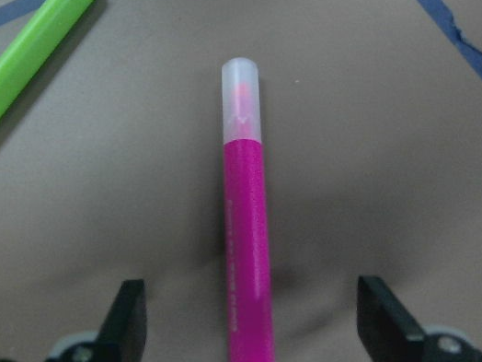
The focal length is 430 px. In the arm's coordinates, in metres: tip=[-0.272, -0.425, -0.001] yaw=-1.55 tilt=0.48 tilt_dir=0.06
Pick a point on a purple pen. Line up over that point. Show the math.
Purple pen: pixel (246, 218)
Spot straight below the gripper: (249, 295)
Offset right in the image ≈ 0.000 m
Offset up in the image ≈ 0.026 m
Image right, in the arm's axes = (cos(yaw), sin(yaw)) = (cos(-1.55), sin(-1.55)) = (0.021, -1.000)
Image up, in the arm's axes = (-sin(yaw), cos(yaw)) = (1.000, 0.021)
Move = offset right × image right + offset up × image up = 0.000 × (0.021, -1.000) + 0.026 × (1.000, 0.021) = (0.026, 0.001) m
New position = tip + move = (-0.272, -0.425) + (0.026, 0.001) = (-0.246, -0.424) m
Length of the move = √(0.026² + 0.001²) = 0.026 m
Lined up before moving (within 0.02 m)? 0.026 ≥ 0.02, so no
